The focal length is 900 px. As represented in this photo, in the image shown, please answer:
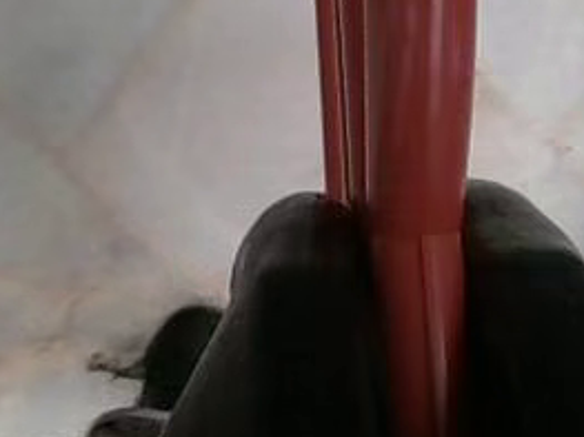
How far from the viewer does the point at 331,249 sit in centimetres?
7.2

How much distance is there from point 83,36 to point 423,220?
577mm

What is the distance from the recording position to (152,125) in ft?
2.030

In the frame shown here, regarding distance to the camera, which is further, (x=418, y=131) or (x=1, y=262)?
(x=1, y=262)

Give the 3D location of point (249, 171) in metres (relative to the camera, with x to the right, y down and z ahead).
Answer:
(-0.030, -0.033, 0.623)

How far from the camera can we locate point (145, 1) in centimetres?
61.2

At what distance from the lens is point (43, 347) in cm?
62.6

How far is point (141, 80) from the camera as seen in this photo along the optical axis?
616mm

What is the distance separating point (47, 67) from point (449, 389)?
587 millimetres

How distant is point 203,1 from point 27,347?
0.272 metres

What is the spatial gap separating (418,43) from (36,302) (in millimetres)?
591

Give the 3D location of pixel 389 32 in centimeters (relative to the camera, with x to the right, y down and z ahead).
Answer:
(0.7, -1.4, 6.8)

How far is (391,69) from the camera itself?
6.9 cm

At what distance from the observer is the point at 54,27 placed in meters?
0.611

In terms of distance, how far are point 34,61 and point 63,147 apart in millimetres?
64

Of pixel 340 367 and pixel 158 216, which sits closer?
pixel 340 367

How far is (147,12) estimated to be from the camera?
0.613 m

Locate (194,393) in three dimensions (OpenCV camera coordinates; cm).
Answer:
(-0.7, 1.3, 6.6)

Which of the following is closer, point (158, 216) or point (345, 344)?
point (345, 344)

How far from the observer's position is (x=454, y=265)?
70mm
